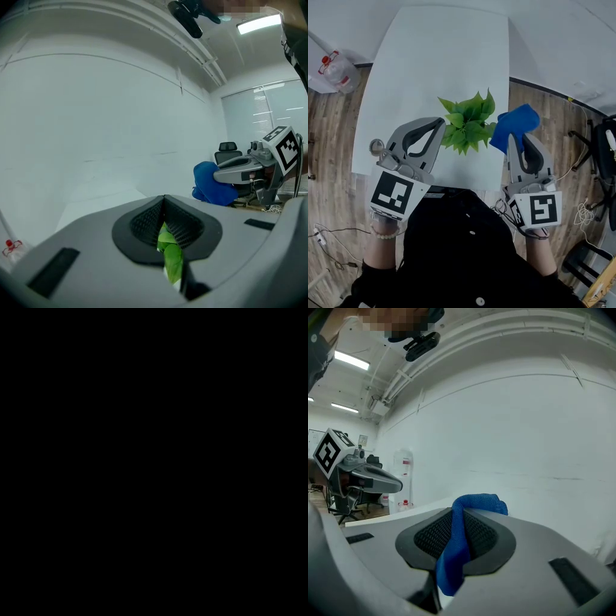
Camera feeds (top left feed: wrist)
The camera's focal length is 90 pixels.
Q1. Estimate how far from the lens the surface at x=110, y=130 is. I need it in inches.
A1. Around 28.7 inches.

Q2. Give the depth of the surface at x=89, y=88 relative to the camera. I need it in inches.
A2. Around 24.0 inches.

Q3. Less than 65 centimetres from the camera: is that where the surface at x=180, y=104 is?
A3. Nope.

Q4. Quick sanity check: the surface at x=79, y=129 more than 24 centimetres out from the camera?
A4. Yep.

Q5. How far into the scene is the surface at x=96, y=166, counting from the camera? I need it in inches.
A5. Around 26.2 inches.

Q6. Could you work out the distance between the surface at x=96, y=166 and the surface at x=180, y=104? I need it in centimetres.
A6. Around 132.2 centimetres.

